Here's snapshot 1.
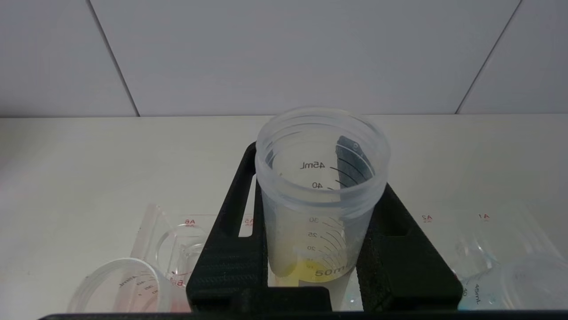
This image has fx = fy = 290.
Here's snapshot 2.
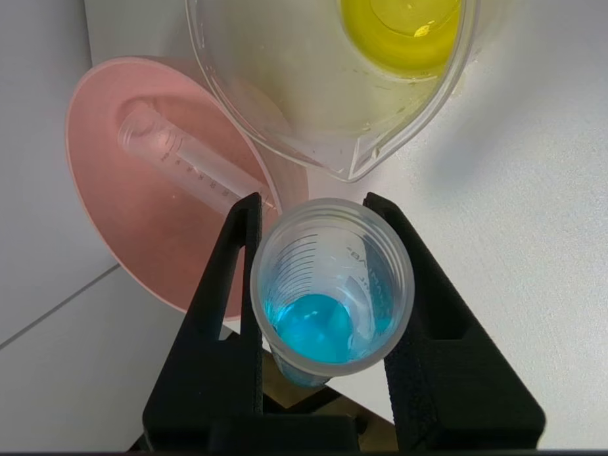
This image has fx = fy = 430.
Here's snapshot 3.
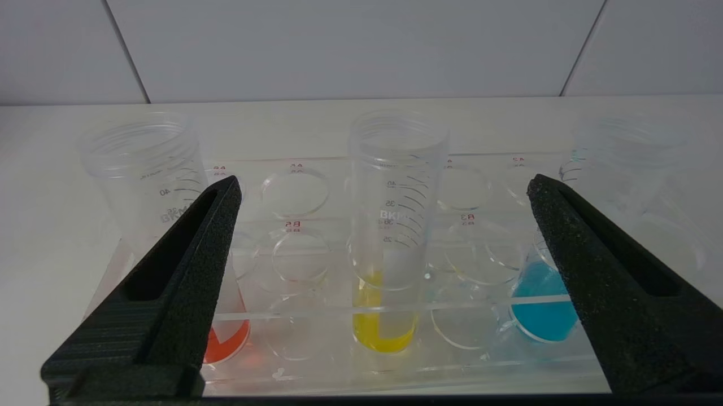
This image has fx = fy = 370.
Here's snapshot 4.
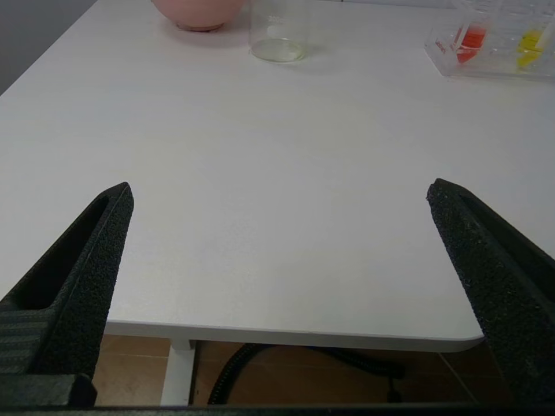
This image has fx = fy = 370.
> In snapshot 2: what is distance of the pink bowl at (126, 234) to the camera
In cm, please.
~27.3 centimeters
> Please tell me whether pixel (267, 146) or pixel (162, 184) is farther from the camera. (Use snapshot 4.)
Pixel (267, 146)
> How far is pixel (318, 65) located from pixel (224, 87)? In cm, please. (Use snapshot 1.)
~10.9 centimeters
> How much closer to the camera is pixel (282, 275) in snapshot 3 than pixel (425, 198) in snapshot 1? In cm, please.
6.6 centimeters
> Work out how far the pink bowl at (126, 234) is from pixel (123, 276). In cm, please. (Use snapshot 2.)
~18.2 centimeters
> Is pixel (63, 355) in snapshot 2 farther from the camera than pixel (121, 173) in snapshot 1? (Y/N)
Y
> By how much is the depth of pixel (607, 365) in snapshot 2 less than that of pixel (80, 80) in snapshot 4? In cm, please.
15.6 centimeters
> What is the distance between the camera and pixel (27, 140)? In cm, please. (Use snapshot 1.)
~32.4 centimeters
